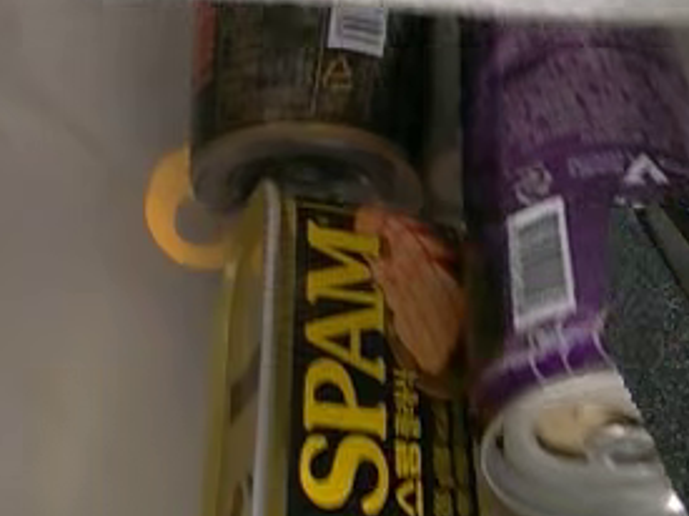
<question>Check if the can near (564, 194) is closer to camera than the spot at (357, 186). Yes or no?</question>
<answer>Yes</answer>
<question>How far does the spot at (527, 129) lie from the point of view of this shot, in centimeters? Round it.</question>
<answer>About 21 centimeters.</answer>
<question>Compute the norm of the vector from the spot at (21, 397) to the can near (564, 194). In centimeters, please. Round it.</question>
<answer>approx 14 centimeters</answer>
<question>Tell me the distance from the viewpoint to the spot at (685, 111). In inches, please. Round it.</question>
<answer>Approximately 9 inches.</answer>
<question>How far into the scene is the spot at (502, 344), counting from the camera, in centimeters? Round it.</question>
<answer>Depth: 20 centimeters.</answer>
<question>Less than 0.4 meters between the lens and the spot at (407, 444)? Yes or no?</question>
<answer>Yes</answer>
